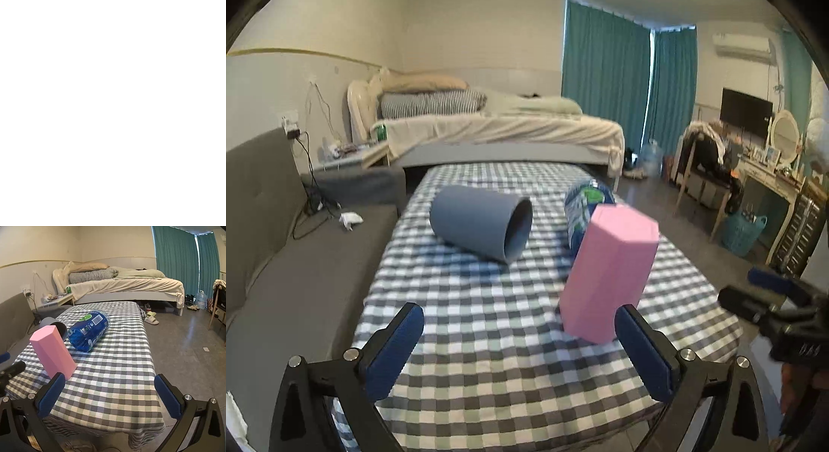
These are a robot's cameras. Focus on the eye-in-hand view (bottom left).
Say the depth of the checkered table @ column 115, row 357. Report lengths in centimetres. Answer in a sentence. The camera sees the checkered table @ column 115, row 357 at a depth of 22.1 cm.
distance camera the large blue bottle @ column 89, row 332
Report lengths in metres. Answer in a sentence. From where the picture was taken, the large blue bottle @ column 89, row 332 is about 0.224 m away.
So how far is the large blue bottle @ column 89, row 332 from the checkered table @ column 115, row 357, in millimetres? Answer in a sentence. The distance of the large blue bottle @ column 89, row 332 from the checkered table @ column 115, row 357 is about 77 mm.
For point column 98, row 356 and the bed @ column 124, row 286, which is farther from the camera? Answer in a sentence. Of point column 98, row 356 and the bed @ column 124, row 286, the more distant from the viewpoint is the bed @ column 124, row 286.
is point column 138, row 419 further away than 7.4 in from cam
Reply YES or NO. NO
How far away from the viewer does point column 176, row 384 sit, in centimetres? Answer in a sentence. Seen from the camera, point column 176, row 384 lies at a depth of 62.7 cm.
